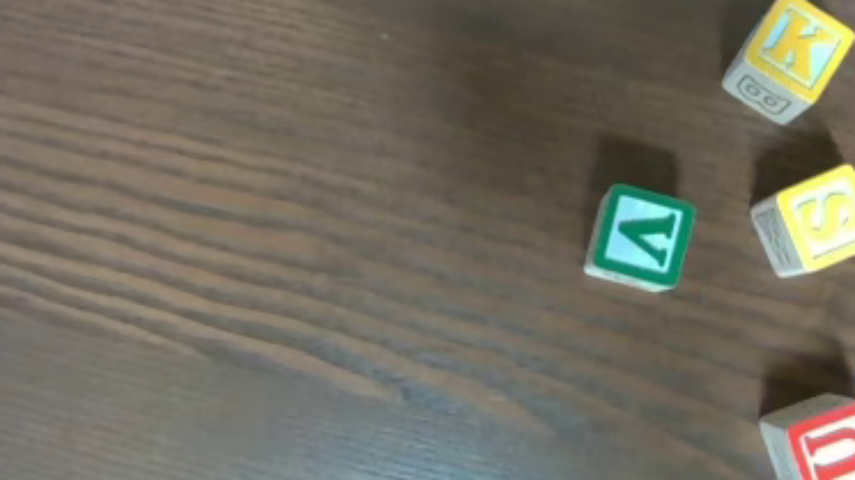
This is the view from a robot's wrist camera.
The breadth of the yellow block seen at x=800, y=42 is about 0.030 m.
